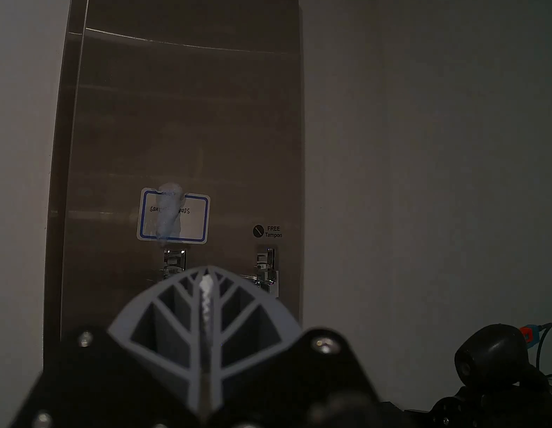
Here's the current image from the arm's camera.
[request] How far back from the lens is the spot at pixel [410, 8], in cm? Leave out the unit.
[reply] 64
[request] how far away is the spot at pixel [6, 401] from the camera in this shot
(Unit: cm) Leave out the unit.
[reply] 33
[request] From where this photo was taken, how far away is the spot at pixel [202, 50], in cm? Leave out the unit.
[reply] 41
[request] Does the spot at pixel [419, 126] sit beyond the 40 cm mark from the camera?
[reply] Yes.
